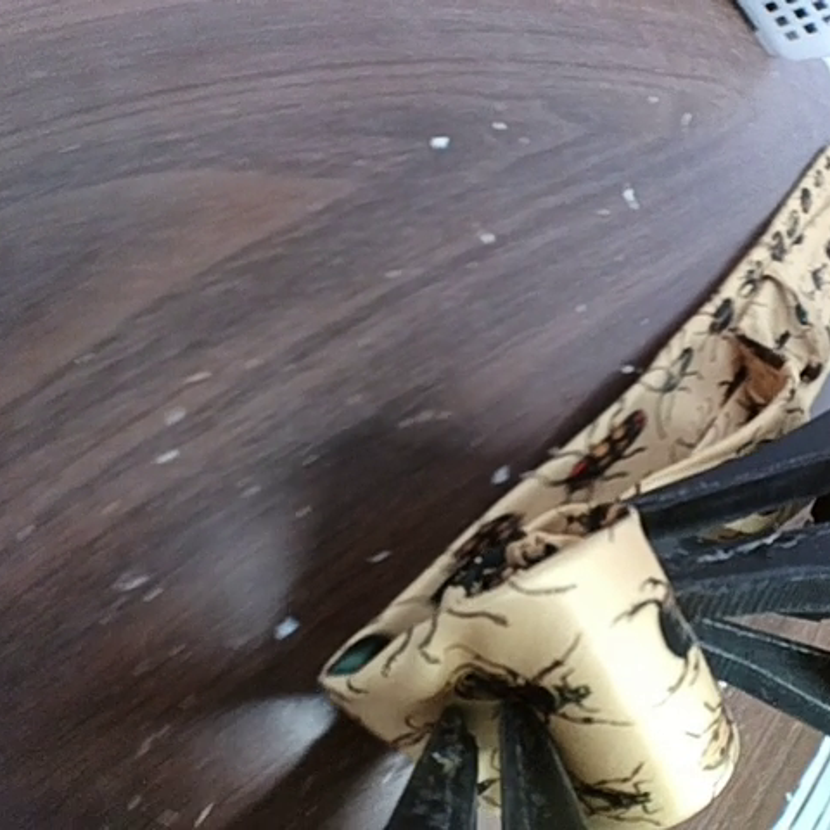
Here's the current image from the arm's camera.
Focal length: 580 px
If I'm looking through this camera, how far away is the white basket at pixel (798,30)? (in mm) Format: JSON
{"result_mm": 243}
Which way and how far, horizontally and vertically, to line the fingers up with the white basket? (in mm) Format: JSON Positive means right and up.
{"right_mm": 173, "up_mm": 191}
